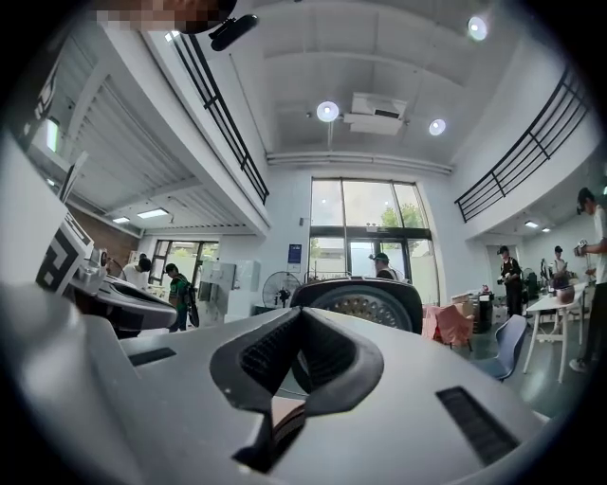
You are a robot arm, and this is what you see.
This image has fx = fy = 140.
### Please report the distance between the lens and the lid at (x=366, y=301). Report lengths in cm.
24.8 cm

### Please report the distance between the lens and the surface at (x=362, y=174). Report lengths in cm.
391.8 cm

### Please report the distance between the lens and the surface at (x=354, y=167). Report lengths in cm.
382.0 cm

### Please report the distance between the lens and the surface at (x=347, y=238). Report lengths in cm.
349.4 cm

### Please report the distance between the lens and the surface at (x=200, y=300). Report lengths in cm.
249.6 cm

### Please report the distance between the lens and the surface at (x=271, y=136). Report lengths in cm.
348.8 cm

